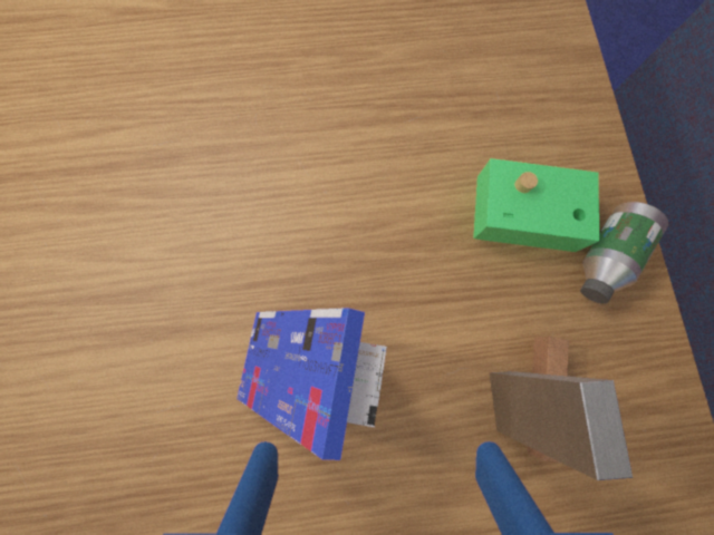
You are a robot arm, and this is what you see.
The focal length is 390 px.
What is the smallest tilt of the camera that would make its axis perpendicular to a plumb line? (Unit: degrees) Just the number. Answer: 77
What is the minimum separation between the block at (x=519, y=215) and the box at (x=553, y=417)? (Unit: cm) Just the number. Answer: 15.1
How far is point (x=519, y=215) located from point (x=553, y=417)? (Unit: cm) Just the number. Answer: 22.0
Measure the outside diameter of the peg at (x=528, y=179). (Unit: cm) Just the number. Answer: 1.9
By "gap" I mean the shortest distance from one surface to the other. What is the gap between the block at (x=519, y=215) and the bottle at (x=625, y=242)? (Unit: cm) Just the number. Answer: 0.5
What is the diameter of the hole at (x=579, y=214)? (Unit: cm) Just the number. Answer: 1.5
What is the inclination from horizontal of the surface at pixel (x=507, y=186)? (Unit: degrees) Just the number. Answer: 0
